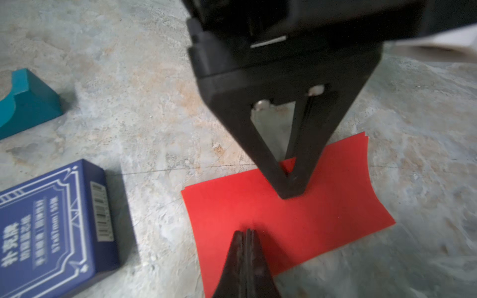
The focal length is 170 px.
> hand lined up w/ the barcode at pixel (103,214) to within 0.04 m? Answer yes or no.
No
